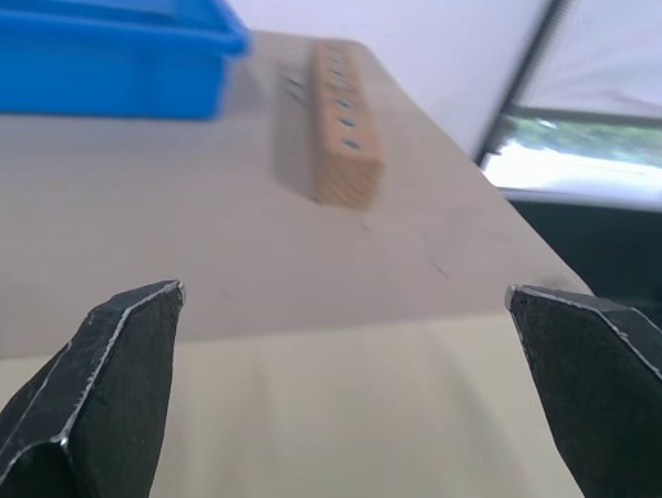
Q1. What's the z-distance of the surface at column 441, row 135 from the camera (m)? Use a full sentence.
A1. Measured from the camera, the surface at column 441, row 135 is 0.416m away.

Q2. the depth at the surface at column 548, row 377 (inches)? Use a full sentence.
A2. The estimated depth of the surface at column 548, row 377 from the camera is 3.5in.

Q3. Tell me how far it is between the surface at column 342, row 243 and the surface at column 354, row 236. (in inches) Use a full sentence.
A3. Between the surface at column 342, row 243 and the surface at column 354, row 236, the distance is 0.5in.

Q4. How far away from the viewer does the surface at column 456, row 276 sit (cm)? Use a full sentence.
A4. The range from the camera to the surface at column 456, row 276 is 27.3cm.

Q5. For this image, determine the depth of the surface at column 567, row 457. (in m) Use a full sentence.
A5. From where the picture was taken, the surface at column 567, row 457 is about 0.084m away.

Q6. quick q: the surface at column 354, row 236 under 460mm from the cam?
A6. Yes

